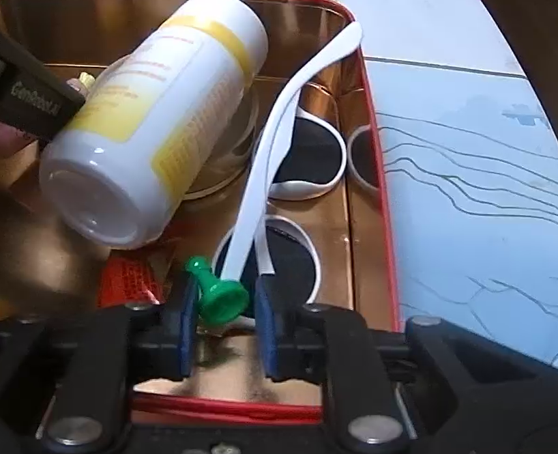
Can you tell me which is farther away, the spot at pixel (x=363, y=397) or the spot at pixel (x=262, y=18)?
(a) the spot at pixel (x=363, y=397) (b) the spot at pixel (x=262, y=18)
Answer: (b)
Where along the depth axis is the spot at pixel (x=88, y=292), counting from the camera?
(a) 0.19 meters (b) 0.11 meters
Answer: (a)
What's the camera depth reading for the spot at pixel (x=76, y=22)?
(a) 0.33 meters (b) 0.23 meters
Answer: (b)
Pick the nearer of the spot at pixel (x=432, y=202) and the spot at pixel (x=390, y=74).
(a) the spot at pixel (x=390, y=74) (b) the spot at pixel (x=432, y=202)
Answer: (b)
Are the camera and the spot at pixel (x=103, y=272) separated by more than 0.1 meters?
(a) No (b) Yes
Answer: (b)
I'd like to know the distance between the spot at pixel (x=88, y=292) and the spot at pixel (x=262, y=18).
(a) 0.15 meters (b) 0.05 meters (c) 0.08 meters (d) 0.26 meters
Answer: (a)
